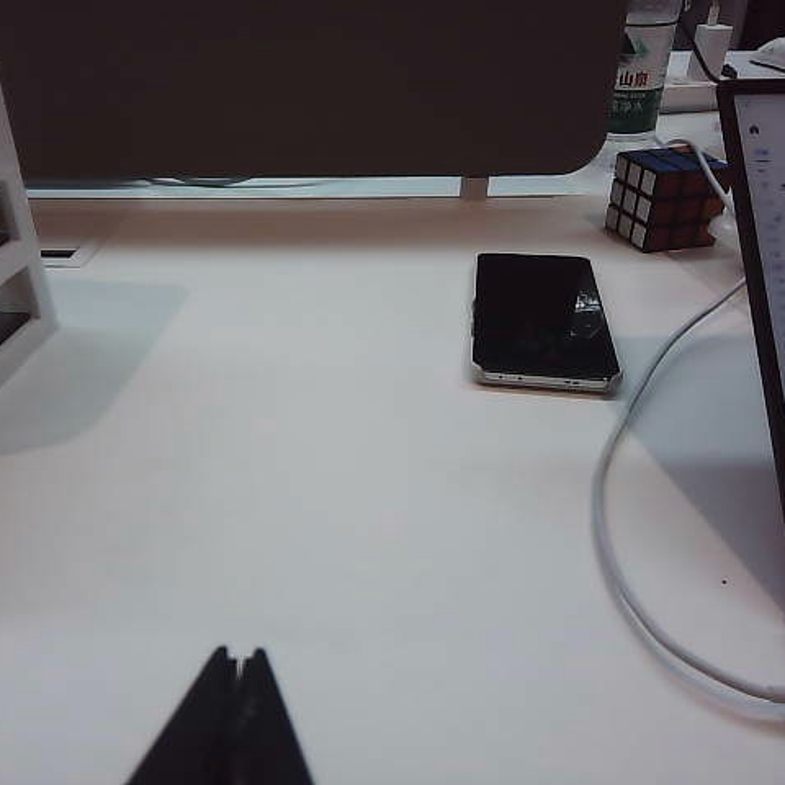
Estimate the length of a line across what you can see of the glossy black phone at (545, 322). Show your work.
Real size ≈ 7.7 cm
Edge pixels: (473, 320), (607, 324)
Size in pixels = √((607 − 473)² + (324 − 320)²) = 134 px
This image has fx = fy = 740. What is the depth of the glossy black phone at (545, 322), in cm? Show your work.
Depth = focal length × real size / size in pixels = 740 × 7.7 / 134 = 42.5 cm
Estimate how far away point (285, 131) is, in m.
0.62
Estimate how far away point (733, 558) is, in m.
0.30
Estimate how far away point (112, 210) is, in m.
0.66
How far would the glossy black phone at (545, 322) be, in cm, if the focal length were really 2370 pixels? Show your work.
Depth = focal length × real size / size in pixels = 2370 × 7.7 / 134 = 136.2 cm
